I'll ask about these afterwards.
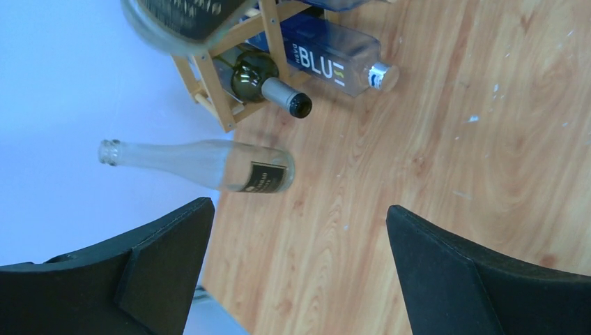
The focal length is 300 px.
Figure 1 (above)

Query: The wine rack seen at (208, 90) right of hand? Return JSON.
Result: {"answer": false}
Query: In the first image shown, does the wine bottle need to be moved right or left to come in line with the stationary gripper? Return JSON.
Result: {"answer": "right"}
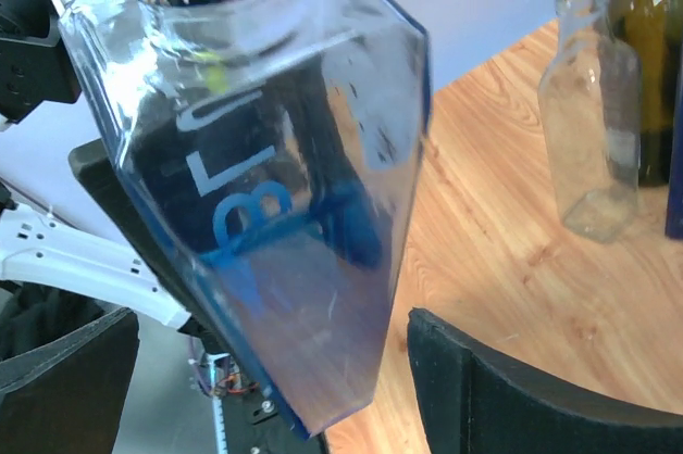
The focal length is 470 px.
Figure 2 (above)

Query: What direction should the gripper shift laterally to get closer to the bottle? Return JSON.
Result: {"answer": "right"}
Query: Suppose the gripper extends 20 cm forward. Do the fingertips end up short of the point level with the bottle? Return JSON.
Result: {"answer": true}
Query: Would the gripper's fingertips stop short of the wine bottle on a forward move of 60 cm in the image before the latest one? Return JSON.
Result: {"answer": false}
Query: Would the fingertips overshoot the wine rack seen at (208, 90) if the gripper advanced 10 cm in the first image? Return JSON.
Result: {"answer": false}
